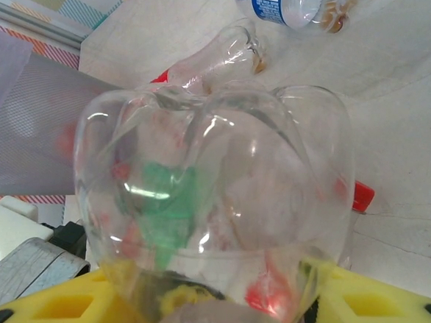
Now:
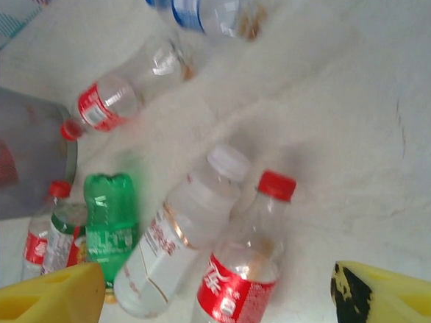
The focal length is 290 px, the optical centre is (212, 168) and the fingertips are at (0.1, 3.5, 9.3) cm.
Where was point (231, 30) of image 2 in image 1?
[314, 19]
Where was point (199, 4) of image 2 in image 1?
out of view
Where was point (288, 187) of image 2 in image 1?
[364, 196]
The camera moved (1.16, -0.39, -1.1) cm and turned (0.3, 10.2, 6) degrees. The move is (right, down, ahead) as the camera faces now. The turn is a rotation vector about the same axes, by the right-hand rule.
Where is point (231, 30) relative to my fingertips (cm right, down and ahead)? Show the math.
Same point in image 1: (314, 19)
Lens distortion: small
With the camera's turn undone = (314, 19) rotated by (-0.3, -10.2, -6) degrees = (244, 20)
Disparity in x = 244 - 231 = 13 px
Pixels from centre = 244 - 212 = 32 px
Depth = (focal length × move right - pixels from centre × move ahead) / disparity = (290 × 1.16 - 32 × (-1.1)) / 13 = (336.4 - (-35.2)) / 13 = 371.6 / 13 = 28.6 cm
Right of the camera = (x - centre x) × depth / focal length = (231 - 212) × 28.6 / 290 = 1.9 cm
Down from the camera = (y - centre y) × depth / focal length = (30 - 168) × 28.6 / 290 = -13.6 cm
From the fingertips = (right, down, depth) - fingertips = (1.9, -13.6, 28.6) - (0.1, 3.5, 9.3) = (1.8, -17.1, 19.3) cm
Is that point where the fingertips would close? no
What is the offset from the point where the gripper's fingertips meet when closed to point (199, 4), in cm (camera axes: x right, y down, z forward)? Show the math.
Same point in image 1: out of view, so can't triangulate
Estimated depth ≈ 26.9 cm
Right of the camera ≈ -1.2 cm
Down from the camera ≈ -15.4 cm
From the fingertips = (right, down, depth) - fingertips = (-1.2, -15.4, 26.9) - (0.1, 3.5, 9.3) = (-1.3, -18.9, 17.6) cm
Is that point where the fingertips would close? no
